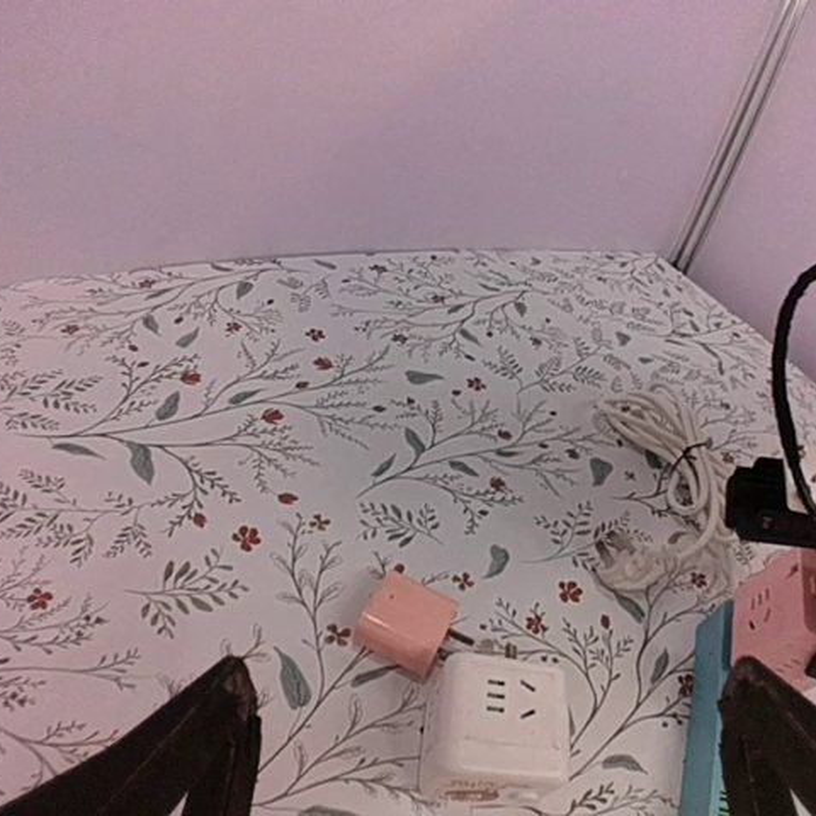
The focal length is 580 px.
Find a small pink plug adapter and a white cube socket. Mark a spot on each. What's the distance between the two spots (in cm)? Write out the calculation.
Small pink plug adapter: pixel (407, 621), depth ≈ 27.2 cm
White cube socket: pixel (497, 721), depth ≈ 21.4 cm
Offset in the image plane ≈ 4.9 cm
Depth offset = 27.2 − 21.4 = 5.8 cm
Distance = √(offset in the image plane² + depth offset²) = √(4.9² + 5.8²) = 7.6 cm
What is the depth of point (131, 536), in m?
0.283
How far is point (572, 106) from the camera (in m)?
0.617
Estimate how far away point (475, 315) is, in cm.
57.0
